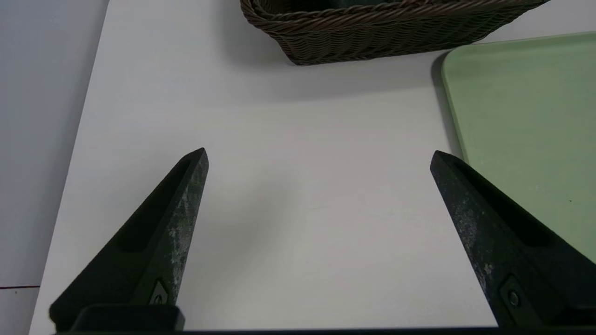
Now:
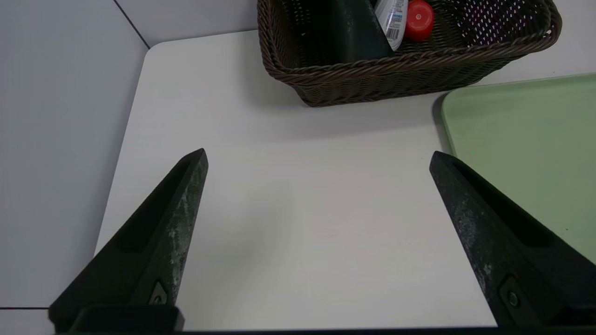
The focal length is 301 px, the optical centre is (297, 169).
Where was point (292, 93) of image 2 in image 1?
[275, 47]
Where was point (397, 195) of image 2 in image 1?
[392, 163]
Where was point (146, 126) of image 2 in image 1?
[110, 87]
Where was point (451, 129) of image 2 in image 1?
[452, 91]
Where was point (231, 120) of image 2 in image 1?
[207, 80]
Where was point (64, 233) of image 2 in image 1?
[13, 208]
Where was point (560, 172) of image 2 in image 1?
[567, 139]
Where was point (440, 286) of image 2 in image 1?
[436, 261]
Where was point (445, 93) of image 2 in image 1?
[446, 51]
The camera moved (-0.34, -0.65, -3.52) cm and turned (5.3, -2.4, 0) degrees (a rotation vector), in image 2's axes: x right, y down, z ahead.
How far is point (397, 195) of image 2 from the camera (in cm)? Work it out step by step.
Same point in image 1: (392, 163)
Lens distortion: small
Without the rotation = (392, 163) rotated by (-5.3, 2.4, 0) degrees = (406, 191)
Parallax in x = 406 − 397 = 9 px, too small to triangulate
Estimated depth ≈ 33.5 cm
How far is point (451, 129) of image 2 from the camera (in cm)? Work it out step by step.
Same point in image 1: (452, 91)
Lens distortion: small
Without the rotation = (452, 91) rotated by (-5.3, 2.4, 0) degrees = (465, 119)
Parallax in x = 465 − 451 = 14 px
Pixels from centre = 465 − 297 = 168 px
Depth = (focal length × move right − pixels from centre × move ahead) / parallax = (301 × (-0.34) − 168 × (-3.52)) / 14 = (-102.34 − (-591.36)) / 14 = 489.02 / 14 = 34.9 cm
